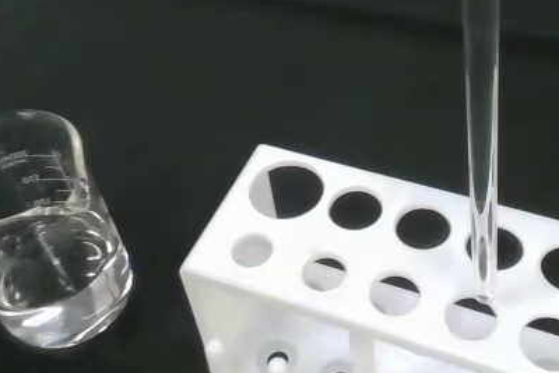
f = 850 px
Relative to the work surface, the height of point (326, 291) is 3 inches.
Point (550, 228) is 3 inches above the work surface.
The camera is 14 inches above the work surface.
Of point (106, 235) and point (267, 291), point (267, 291) is higher.
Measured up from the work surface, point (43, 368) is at 0 inches.
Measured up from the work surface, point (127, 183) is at 0 inches.
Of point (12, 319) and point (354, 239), point (12, 319) is lower.
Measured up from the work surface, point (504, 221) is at 3 inches.
